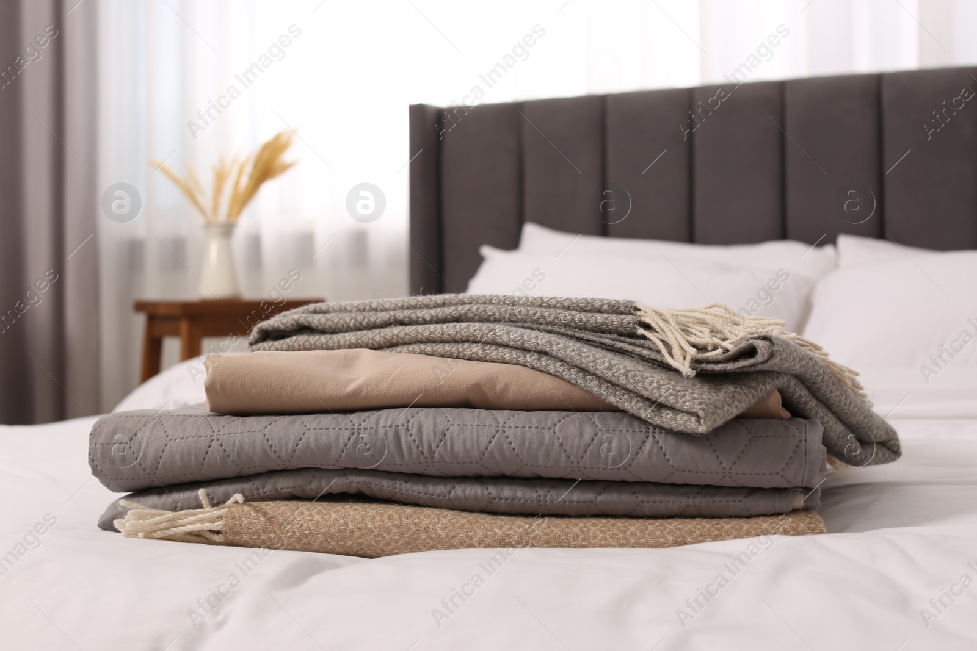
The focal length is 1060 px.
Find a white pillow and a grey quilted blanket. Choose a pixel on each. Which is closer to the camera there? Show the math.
White pillow: at (646, 280), depth ≈ 175.2 cm
Grey quilted blanket: at (464, 460), depth ≈ 84.7 cm
Comparison: 84.7 < 175.2
Closer to the camera: grey quilted blanket
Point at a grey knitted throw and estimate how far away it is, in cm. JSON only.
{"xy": [597, 357], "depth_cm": 84.6}
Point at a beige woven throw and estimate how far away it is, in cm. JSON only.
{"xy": [433, 530], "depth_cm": 83.7}
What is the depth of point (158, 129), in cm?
276.3
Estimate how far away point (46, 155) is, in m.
2.68
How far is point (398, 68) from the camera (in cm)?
250.2
